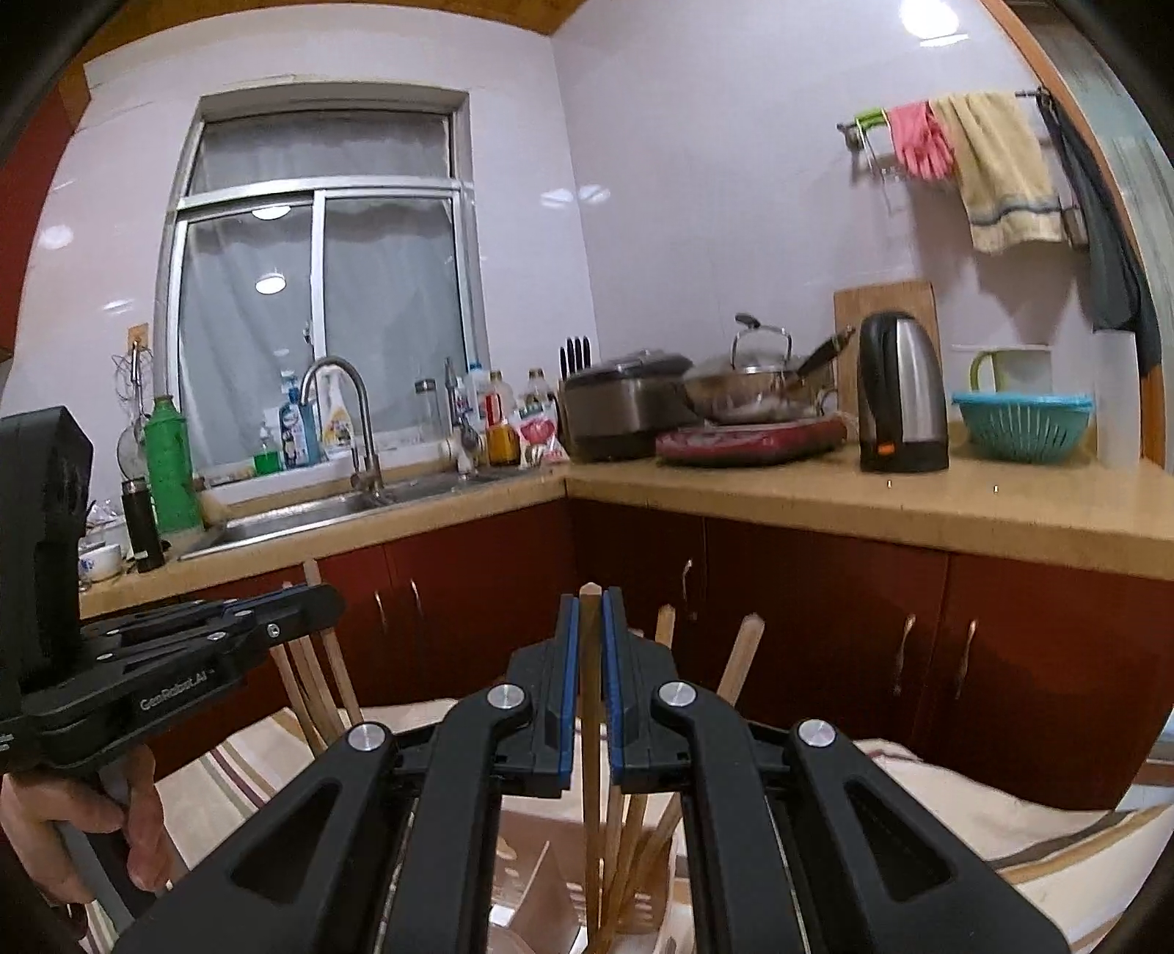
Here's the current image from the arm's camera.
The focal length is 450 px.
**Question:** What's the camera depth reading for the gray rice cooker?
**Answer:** 96.2 centimeters

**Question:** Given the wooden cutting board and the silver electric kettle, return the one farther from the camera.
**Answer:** the wooden cutting board

